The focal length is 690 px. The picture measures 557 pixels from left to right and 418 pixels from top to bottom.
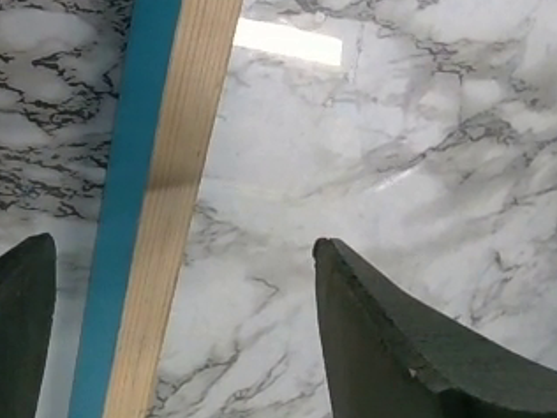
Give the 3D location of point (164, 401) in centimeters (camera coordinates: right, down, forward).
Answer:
(-3.8, 6.3, 23.1)

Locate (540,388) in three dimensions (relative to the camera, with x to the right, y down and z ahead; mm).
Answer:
(26, 18, 73)

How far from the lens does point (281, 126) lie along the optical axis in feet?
0.630

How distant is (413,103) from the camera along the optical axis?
219 millimetres

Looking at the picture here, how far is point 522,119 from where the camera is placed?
0.849ft

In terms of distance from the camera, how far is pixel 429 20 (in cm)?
20.3

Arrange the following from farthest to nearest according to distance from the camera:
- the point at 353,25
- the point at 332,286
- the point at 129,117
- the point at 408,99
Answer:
the point at 408,99
the point at 353,25
the point at 129,117
the point at 332,286

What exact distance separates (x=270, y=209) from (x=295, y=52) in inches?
1.97

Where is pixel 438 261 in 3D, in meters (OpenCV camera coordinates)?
(0.062, 0.020, 0.280)

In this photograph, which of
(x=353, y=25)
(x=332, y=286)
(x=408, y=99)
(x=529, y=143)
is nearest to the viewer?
(x=332, y=286)

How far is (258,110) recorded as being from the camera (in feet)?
0.603

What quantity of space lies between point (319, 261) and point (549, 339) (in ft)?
0.965

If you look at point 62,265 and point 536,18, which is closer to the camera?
point 62,265

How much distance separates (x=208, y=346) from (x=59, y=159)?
94 mm

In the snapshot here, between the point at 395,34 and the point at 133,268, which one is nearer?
the point at 133,268

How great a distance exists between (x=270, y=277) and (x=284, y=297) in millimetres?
13

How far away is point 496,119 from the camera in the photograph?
0.249 metres

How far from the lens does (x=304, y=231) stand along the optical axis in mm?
223

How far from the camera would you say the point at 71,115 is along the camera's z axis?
6.01 inches

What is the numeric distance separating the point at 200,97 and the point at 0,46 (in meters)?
0.045

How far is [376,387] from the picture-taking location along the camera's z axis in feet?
0.313

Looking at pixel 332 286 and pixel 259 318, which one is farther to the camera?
pixel 259 318

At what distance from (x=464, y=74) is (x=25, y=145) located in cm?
14.2
